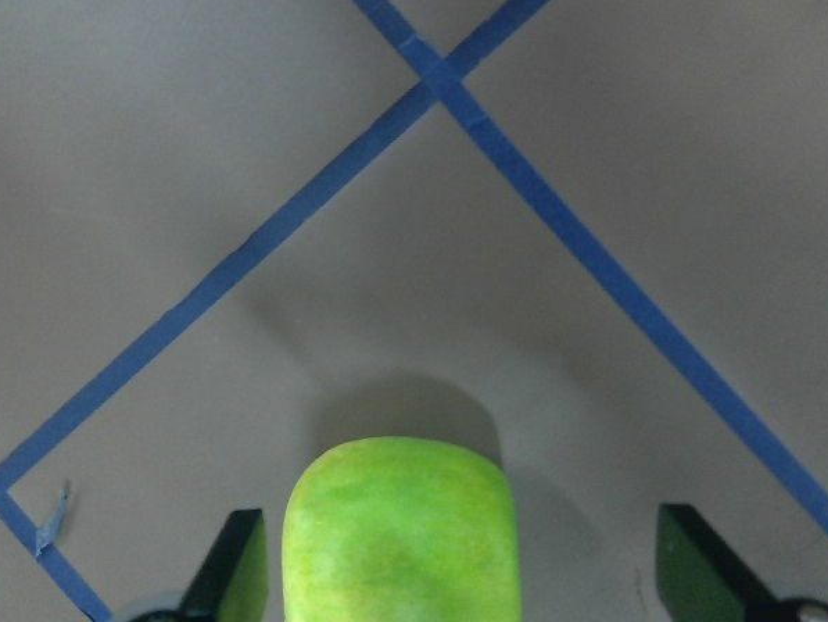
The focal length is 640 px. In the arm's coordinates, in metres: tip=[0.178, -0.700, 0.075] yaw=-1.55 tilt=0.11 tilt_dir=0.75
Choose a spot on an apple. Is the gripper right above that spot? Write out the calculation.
Apple: at (401, 535)
Spot straight below the gripper: (458, 463)
Gap right in the picture: about -0.017 m
Gap up in the picture: about -0.018 m
Picture right, in the arm's axes = (cos(yaw), sin(yaw)) = (cos(-1.55), sin(-1.55)) = (0.021, -1.000)
Picture up, in the arm's axes = (-sin(yaw), cos(yaw)) = (1.000, 0.021)
Move = gap right * picture right + gap up * picture up = -0.017 * (0.021, -1.000) + (-0.018) * (1.000, 0.021) = (-0.018, 0.017) m
Target = tip + move = (0.178, -0.700) + (-0.018, 0.017) = (0.160, -0.683) m
Length of the move = sqrt((-0.018)^2 + 0.017^2) = 0.025 m
Lined up (within 0.02 m)? 0.025 >= 0.02, so no
